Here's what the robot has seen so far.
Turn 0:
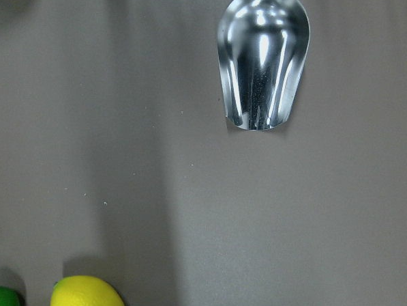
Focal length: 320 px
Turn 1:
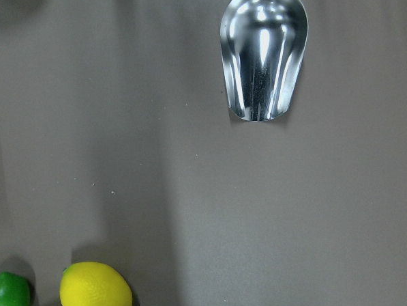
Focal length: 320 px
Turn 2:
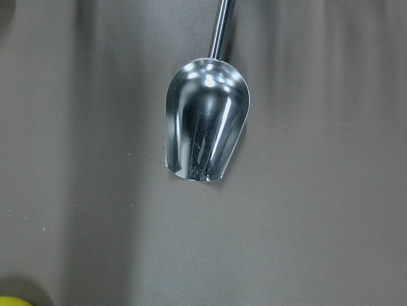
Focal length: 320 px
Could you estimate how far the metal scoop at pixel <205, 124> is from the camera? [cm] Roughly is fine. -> 37 centimeters
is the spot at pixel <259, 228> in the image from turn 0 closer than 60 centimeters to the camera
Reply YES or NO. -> YES
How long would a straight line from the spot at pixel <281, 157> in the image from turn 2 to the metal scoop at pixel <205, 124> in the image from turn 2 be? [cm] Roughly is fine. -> 11 centimeters
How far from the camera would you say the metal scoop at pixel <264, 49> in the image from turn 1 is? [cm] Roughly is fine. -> 36 centimeters
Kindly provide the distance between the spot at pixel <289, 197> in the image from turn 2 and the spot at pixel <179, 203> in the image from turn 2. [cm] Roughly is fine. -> 14 centimeters
